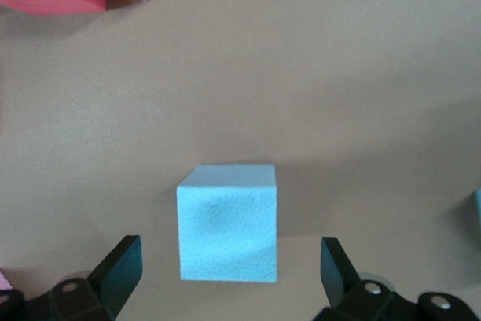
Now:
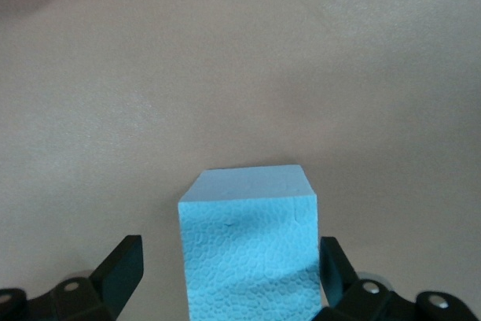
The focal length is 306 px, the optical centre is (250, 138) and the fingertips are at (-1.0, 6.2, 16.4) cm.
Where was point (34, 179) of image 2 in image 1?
[64, 164]
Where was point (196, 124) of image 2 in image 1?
[194, 129]
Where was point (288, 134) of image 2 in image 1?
[267, 141]
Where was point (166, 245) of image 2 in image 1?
[165, 222]
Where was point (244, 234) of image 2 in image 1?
[223, 213]
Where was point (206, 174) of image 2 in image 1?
[200, 168]
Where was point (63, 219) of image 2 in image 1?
[84, 197]
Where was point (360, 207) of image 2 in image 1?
[318, 201]
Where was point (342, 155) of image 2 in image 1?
[307, 159]
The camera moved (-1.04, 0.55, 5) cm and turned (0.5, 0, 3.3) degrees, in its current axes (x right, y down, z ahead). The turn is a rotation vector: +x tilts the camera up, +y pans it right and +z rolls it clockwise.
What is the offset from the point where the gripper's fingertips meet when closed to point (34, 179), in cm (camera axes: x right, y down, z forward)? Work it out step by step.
Match in image 1: (64, 164)
Lens distortion: small
Without the rotation = (64, 164) rotated by (-0.5, 0, -3.3) degrees = (66, 177)
Shift in x = 66 - 34 = 32 px
Pixels from centre = 66 - 250 = -184 px
Depth = (focal length × move right - pixels from centre × move ahead) / shift = (306 × (-1.04) - (-184) × 5) / 32 = (-318.24 - (-920)) / 32 = 601.76 / 32 = 18.8 cm
Right of the camera ≈ -13.4 cm
Down from the camera ≈ 2.6 cm
Offset = (right, down, depth) - fingertips = (-13.4, 2.6, 18.8) - (-1.0, 6.2, 16.4) = (-12.4, -3.6, 2.4) cm
Between the fingers? no
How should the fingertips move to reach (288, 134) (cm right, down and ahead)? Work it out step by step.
Match in image 1: (267, 141)
Lens distortion: small
Without the rotation = (267, 141) rotated by (-0.5, 0, -3.3) degrees = (267, 143)
Shift in x = 267 - 288 = -21 px
Pixels from centre = 267 - 250 = 17 px
Depth = (focal length × move right - pixels from centre × move ahead) / shift = (306 × (-1.04) - 17 × 5) / (-21) = (-318.24 - 85) / (-21) = -403.24 / (-21) = 19.2 cm
Right of the camera = (x - centre x) × depth / focal length = (288 - 250) × 19.2 / 306 = 2.4 cm
Down from the camera = (y - centre y) × depth / focal length = (134 - 138) × 19.2 / 306 = -0.3 cm
Offset = (right, down, depth) - fingertips = (2.4, -0.3, 19.2) - (-1.0, 6.2, 16.4) = (3.4, -6.5, 2.8) cm
Between the fingers? no
